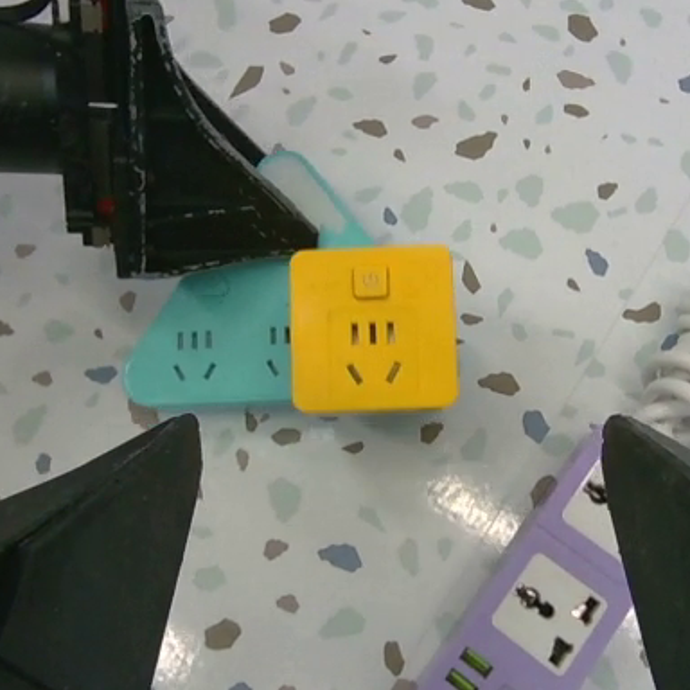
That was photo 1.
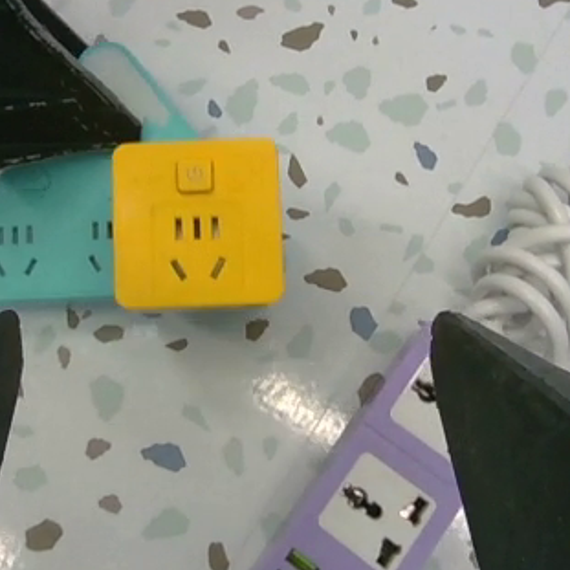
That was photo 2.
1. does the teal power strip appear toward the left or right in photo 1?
left
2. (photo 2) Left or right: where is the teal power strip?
left
